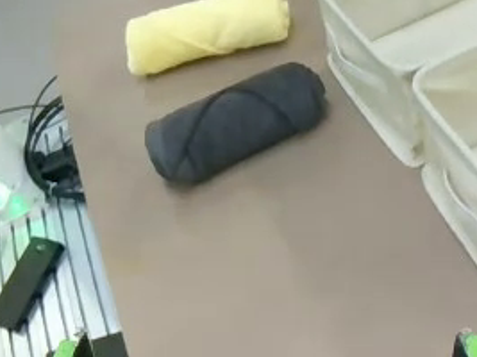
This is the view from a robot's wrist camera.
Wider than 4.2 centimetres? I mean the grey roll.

yes

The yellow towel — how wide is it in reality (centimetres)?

7.6 centimetres

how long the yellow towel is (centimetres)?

22.4 centimetres

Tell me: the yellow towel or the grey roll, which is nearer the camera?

the grey roll

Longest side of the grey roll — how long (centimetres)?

20.8 centimetres

